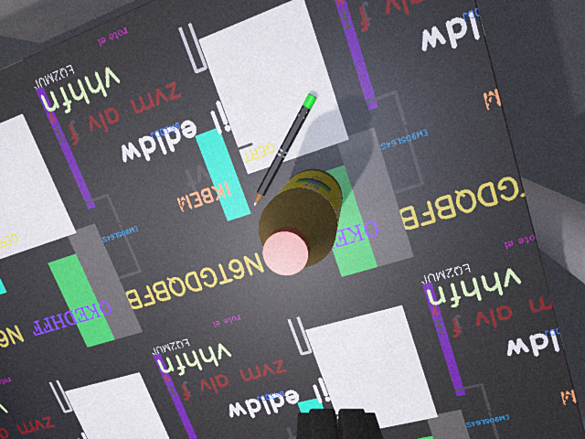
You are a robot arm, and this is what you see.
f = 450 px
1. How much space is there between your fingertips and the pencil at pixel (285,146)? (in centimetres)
My estimate: 37.6 centimetres.
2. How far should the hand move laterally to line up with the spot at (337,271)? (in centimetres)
3.8 centimetres right, more or less.
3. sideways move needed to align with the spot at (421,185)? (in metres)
Roughly 0.121 metres right for the spot at (421,185).
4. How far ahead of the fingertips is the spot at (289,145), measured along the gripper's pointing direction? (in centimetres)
Roughly 37.5 centimetres.
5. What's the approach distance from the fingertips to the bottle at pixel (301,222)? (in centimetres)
About 21.4 centimetres along the axis.
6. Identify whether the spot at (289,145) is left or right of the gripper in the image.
Left, no doubt.
